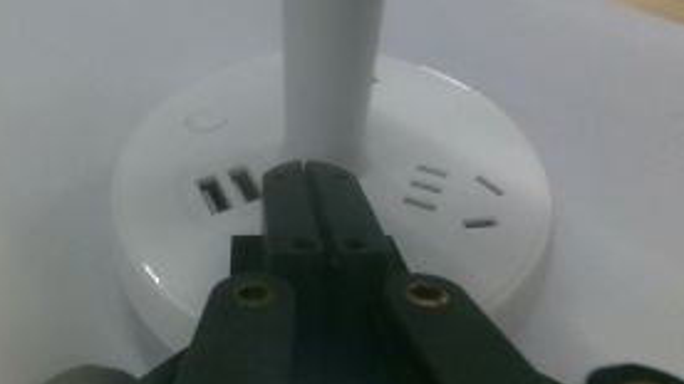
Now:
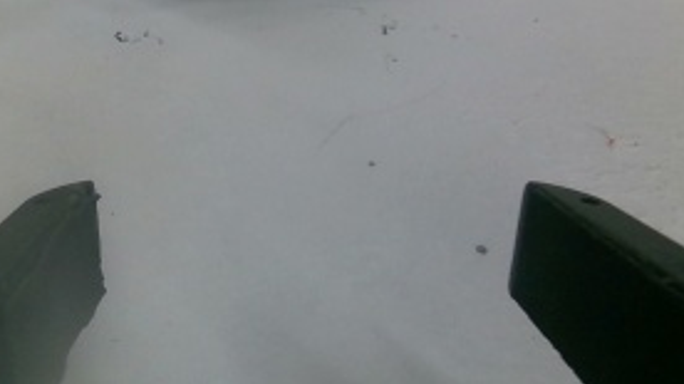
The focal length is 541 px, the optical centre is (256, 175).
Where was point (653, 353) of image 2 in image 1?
on the gripper
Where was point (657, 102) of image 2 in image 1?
out of view
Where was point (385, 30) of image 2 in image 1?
out of view
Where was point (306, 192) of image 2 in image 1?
out of view
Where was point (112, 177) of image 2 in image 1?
out of view
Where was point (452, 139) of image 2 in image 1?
out of view
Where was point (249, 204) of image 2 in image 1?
out of view
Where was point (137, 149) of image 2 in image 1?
out of view
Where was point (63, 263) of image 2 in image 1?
on the gripper
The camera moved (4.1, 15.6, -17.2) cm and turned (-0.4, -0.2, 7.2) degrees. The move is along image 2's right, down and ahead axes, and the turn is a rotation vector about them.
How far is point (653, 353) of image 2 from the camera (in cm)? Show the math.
Same point in image 1: it moves with the camera, so can't triangulate
Depth ≈ 6.7 cm
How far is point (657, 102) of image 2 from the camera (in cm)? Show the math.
Same point in image 1: out of view, so can't triangulate
Depth ≈ 18.4 cm
